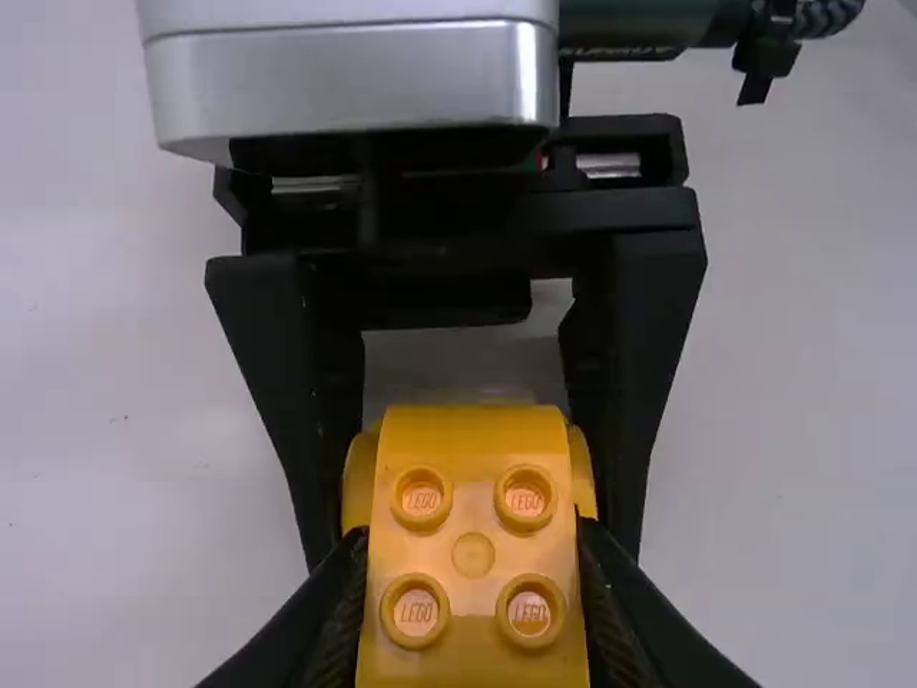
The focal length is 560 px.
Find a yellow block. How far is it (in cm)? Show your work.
Position in the image: (473, 584)
Endpoints: (370, 546), (575, 546)
Size in pixels = 575 - 370 = 205 px
True size: about 3.0 cm
Depth = focal length * true size / size in pixels = 560 * 3.0 / 205 = 8.2 cm
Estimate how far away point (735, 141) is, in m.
0.244
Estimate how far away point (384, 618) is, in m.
0.076
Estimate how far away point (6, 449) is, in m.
0.162
